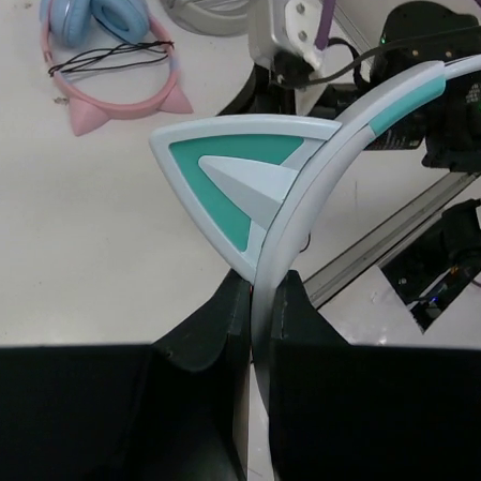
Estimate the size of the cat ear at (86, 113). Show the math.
Actual size ≈ 4.0 cm
Edge pixels: (81, 100), (93, 130)
Apparent size = √((93 − 81)² + (130 − 100)²) = 32 px
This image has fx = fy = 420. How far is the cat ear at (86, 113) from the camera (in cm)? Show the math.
Distance from the camera = focal length × actual size ÷ apparent size = 420 × 4.0 ÷ 32 = 52.5 cm
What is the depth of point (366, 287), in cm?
63.3
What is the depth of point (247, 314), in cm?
10.5
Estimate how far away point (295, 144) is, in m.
0.11
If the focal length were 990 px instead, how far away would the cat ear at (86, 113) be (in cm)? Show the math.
Distance from the camera = focal length × actual size ÷ apparent size = 990 × 4.0 ÷ 32 = 123.8 cm
